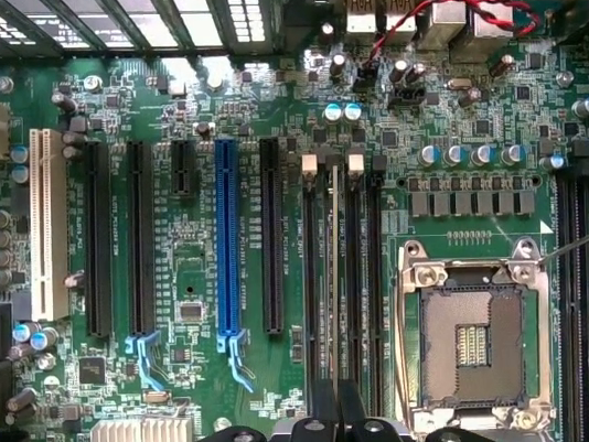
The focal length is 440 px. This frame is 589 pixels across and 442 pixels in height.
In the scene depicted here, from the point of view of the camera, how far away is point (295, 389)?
8.16 inches

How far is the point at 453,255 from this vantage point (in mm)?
210

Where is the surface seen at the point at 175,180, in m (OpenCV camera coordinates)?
(-0.054, -0.019, 0.201)

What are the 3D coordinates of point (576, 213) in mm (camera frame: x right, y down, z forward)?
(139, -4, 210)

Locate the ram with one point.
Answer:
(333, 276)

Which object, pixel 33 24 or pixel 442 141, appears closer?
pixel 33 24

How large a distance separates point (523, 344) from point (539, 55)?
0.143m

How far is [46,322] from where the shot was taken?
20.7 centimetres

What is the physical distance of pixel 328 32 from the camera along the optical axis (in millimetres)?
202

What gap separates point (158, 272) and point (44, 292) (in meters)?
0.049

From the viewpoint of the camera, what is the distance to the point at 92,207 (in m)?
0.200

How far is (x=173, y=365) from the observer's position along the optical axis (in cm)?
20.8

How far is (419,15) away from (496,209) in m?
0.097

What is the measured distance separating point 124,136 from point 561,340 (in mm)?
237

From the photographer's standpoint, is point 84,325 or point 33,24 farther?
point 84,325

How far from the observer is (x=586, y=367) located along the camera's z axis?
0.682 ft

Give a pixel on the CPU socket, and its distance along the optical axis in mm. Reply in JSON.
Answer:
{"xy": [472, 341], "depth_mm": 208}

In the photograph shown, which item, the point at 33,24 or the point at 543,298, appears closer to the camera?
the point at 33,24

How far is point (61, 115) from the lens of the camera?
0.209 meters
